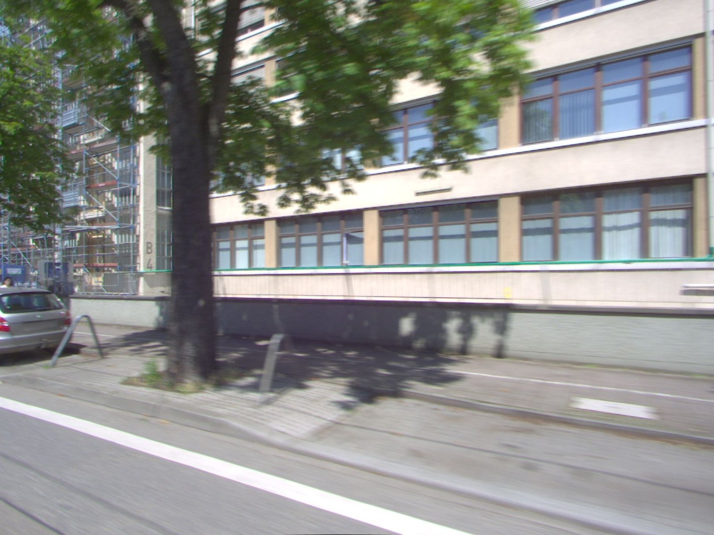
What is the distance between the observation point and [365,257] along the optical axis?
19.7 metres

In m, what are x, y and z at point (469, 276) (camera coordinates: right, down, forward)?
(4.37, 0.34, 17.40)

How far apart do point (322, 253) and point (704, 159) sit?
14636mm

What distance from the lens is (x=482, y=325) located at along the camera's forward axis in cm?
822

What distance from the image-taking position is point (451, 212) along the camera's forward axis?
1838cm

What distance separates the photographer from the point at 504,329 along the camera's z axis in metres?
8.01

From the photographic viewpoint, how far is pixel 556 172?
16.0 meters

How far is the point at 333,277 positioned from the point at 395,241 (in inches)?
131

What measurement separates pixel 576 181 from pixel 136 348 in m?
14.7

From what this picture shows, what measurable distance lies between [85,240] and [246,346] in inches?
822

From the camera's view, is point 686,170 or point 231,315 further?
point 686,170

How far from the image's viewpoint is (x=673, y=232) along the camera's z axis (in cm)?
1481

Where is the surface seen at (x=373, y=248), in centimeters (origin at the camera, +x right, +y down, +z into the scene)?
(73, -81, 1956)

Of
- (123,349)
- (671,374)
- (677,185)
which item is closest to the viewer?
(671,374)

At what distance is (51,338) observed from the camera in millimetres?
8868

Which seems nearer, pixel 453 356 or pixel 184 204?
pixel 184 204

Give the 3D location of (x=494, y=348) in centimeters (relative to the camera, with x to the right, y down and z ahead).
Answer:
(250, 143, 810)

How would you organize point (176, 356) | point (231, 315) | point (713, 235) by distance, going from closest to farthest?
point (176, 356) < point (231, 315) < point (713, 235)

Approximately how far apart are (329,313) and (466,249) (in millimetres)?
9519

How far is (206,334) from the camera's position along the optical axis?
6.13 meters

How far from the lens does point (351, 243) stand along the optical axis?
20.7 meters

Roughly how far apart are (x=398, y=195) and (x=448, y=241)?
2.86 meters

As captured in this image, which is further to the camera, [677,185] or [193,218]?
[677,185]
